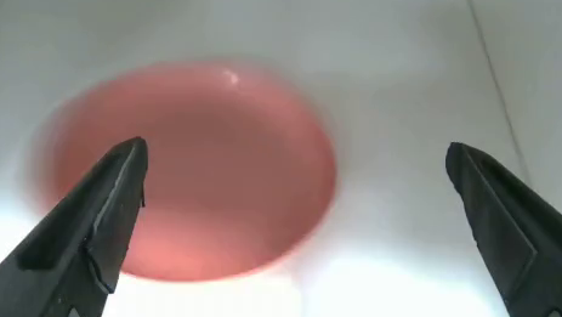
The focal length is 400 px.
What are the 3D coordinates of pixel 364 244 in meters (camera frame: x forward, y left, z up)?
(0.258, -0.054, -0.056)

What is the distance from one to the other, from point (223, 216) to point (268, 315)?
0.221 ft

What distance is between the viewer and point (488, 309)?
0.231m

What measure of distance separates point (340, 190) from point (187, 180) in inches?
4.25

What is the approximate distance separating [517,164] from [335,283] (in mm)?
167

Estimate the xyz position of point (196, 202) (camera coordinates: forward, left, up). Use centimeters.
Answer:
(26.3, 5.6, -2.9)

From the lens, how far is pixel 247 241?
0.250 meters

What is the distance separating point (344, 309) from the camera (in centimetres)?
23.0

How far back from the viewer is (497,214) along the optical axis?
9.9 cm

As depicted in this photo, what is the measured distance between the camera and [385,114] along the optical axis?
13.30 inches

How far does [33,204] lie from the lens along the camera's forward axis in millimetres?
270

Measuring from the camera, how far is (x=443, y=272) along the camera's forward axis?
0.807ft

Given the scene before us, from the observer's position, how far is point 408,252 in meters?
0.255

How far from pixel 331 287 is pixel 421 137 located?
15.0 centimetres

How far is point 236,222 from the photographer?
0.256 m

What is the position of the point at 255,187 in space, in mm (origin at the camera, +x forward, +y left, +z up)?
(269, 17, -20)

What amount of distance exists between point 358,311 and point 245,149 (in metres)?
0.129

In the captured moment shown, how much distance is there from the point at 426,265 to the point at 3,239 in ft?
0.893
